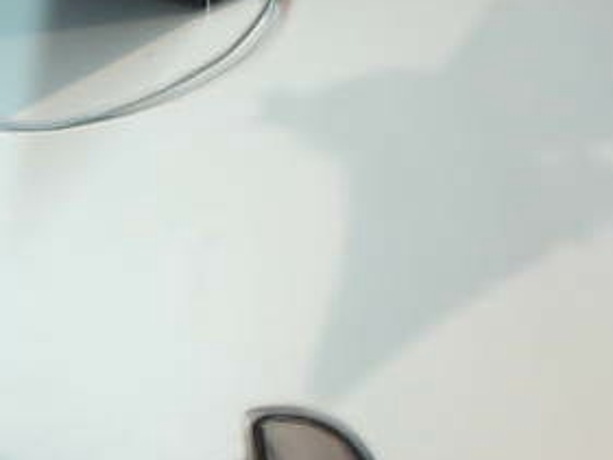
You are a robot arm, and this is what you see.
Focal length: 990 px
Please report the distance between the lens and pixel [548, 334]. -> 11.7 inches.
How far is pixel [559, 234] from me, looking through this camera? -> Estimated at 12.6 inches.
How far does pixel [531, 103] lie from the point of view of this shot? -> That's 14.5 inches.
Of pixel [177, 417] and pixel [291, 66], which lies nearer to the camera? -> Should be pixel [177, 417].
Are the camera and pixel [500, 206] separated by more than 6 inches? Reply YES or NO. -> YES
What is the depth value of pixel [505, 94]? -> Close to 14.8 inches.
